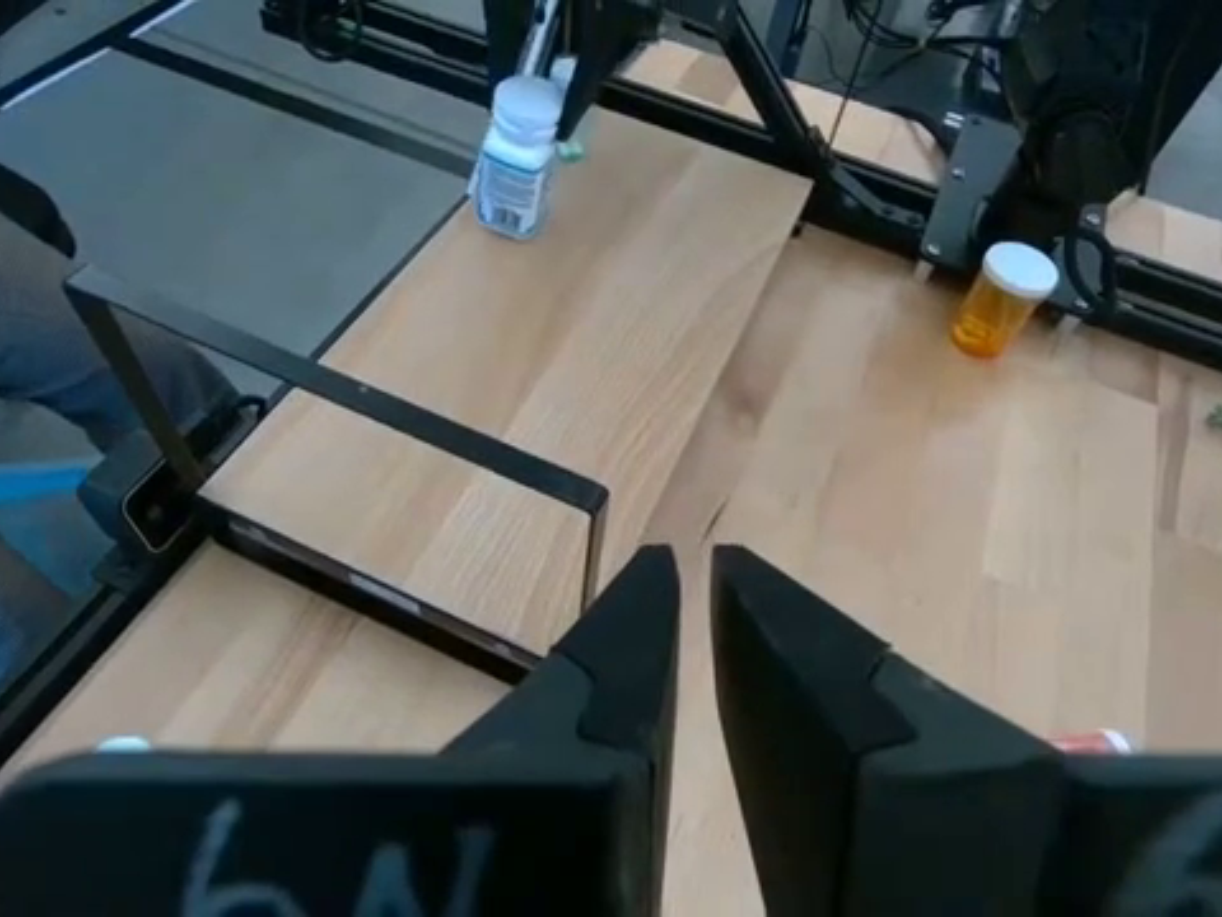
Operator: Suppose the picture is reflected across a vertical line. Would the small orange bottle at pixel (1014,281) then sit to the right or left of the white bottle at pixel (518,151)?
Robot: Left
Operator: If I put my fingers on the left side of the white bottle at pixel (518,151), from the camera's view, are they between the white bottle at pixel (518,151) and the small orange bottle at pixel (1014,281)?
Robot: No
